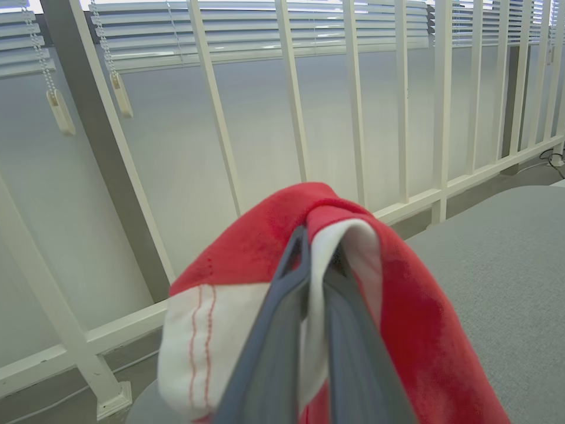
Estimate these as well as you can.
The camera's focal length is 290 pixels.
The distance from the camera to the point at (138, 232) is 70.8 cm.
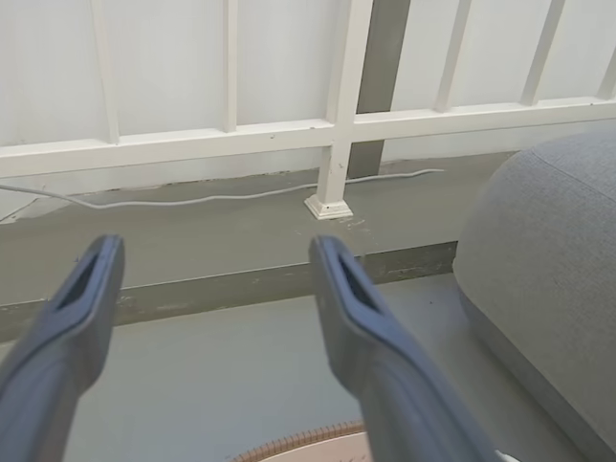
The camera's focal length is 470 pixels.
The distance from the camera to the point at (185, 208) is 87.9 cm.
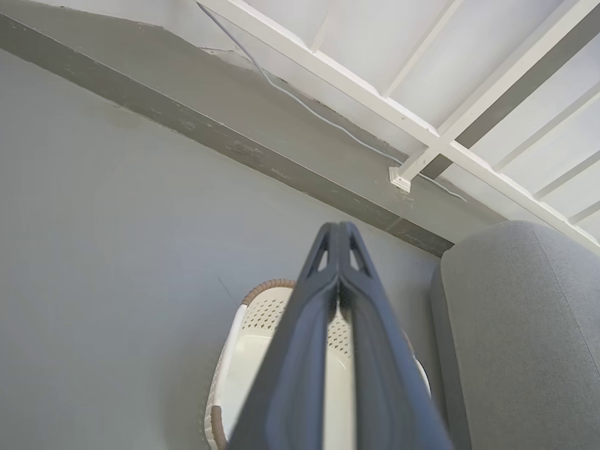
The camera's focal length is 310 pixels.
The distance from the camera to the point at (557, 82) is 76.2 cm.
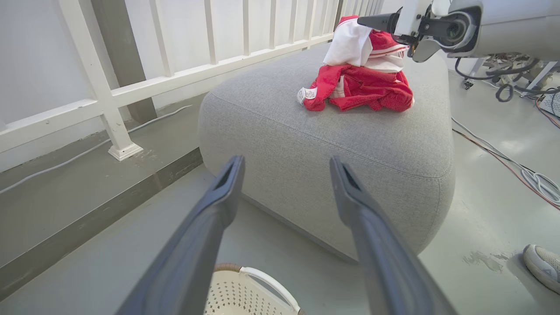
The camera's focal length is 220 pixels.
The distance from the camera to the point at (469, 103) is 143.8 cm.
